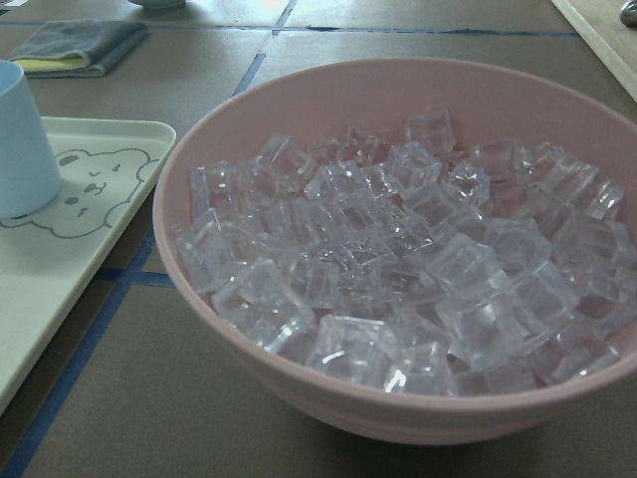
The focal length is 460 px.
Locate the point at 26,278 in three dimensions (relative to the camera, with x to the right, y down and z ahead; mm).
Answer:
(-175, 22, 276)

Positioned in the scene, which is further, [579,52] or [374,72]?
[579,52]

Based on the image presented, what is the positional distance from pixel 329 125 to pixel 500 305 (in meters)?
0.141

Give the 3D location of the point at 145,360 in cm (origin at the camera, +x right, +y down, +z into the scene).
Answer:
(-8.7, 6.0, 23.4)

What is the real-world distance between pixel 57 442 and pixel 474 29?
0.545 meters

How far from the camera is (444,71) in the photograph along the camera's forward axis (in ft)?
0.814

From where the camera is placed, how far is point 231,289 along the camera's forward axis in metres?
0.149

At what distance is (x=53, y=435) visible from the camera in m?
0.208

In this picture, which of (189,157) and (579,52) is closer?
(189,157)

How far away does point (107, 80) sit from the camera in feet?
1.546

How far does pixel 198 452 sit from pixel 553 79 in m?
0.431

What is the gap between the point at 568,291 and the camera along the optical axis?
172 mm

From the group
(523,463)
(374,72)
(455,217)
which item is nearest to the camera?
(523,463)

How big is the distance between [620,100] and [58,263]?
45.7cm

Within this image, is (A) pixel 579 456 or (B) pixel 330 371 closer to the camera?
(B) pixel 330 371

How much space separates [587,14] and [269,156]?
457 mm

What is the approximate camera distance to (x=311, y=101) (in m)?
0.252

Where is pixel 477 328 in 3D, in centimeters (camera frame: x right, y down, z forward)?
(5.6, 3.1, 16.5)

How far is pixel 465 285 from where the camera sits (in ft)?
0.607

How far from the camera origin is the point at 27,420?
0.214 m

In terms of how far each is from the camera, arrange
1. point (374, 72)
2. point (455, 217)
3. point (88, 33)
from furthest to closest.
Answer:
point (88, 33) → point (374, 72) → point (455, 217)

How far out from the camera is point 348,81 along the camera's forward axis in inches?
10.00

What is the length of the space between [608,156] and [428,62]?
0.331 ft
